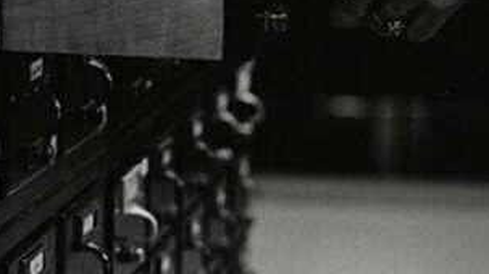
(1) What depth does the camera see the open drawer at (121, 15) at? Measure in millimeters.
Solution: It's roughly 1776 mm from the lens.
